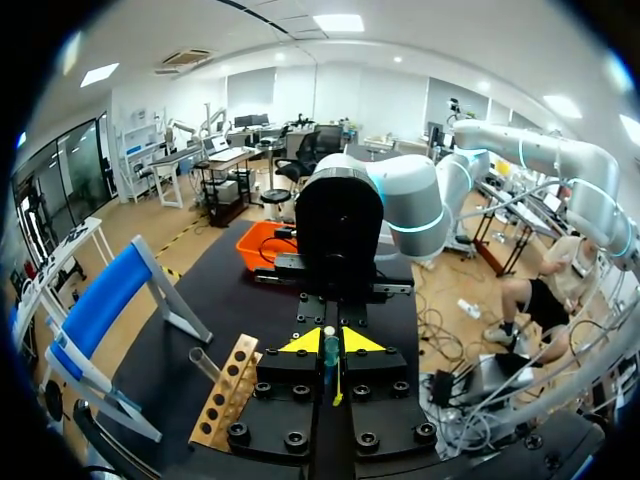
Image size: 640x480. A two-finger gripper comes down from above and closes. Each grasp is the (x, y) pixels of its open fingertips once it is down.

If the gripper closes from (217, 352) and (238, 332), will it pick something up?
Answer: No

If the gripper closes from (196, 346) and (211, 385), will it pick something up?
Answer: Yes

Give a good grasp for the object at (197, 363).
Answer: [[195, 374], [215, 353]]

